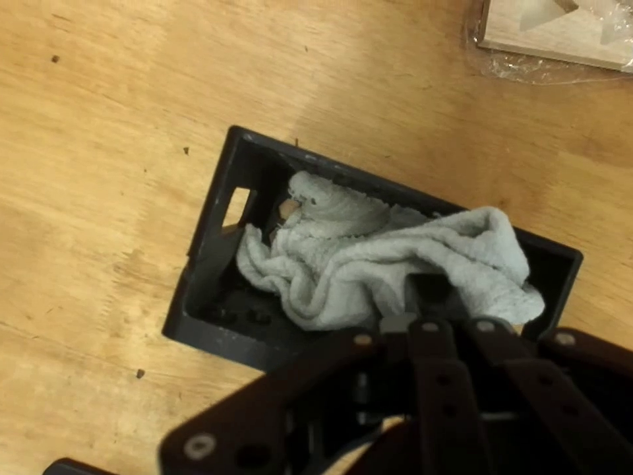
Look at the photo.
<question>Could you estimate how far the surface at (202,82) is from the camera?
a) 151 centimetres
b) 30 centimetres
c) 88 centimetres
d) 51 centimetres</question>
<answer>b)</answer>
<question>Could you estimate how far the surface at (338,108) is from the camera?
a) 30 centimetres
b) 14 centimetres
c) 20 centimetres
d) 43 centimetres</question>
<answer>a)</answer>
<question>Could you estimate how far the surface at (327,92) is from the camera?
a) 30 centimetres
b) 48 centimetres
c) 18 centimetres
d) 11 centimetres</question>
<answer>a)</answer>
